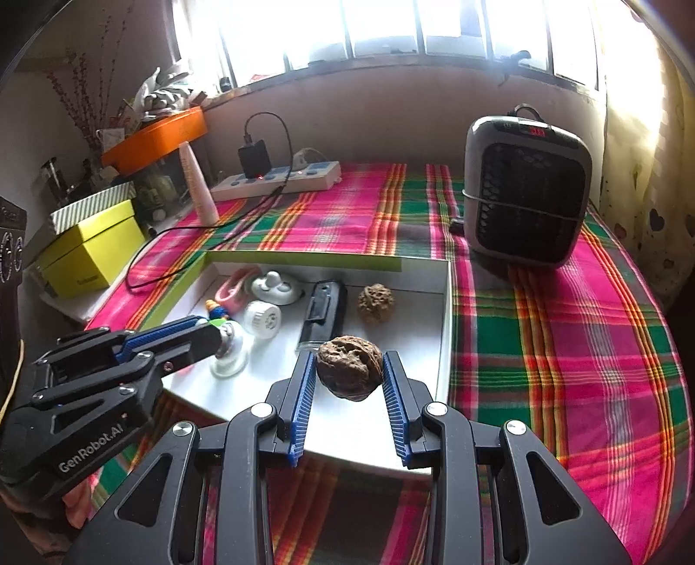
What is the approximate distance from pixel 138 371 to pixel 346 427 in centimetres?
11.8

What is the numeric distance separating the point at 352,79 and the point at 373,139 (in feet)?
0.446

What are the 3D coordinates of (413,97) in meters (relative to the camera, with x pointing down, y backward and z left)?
(-0.366, -0.395, -0.129)

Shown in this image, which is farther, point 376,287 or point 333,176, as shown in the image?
point 333,176

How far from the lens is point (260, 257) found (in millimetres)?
238

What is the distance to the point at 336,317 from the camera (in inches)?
7.37

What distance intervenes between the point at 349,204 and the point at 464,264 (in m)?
0.182

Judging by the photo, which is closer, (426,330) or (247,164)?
(426,330)

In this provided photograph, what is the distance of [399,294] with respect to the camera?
0.702 ft

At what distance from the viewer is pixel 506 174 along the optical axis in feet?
0.552

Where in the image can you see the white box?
(448,304)

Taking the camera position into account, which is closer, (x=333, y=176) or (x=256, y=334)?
(x=256, y=334)

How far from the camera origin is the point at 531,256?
197 millimetres

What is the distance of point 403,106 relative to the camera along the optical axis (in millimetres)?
412

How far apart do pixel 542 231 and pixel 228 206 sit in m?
0.471

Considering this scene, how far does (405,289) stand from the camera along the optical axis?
0.705 ft

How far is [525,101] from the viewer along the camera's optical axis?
0.325 m

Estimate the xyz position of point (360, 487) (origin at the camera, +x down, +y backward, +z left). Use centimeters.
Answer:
(10.9, -11.9, -0.8)
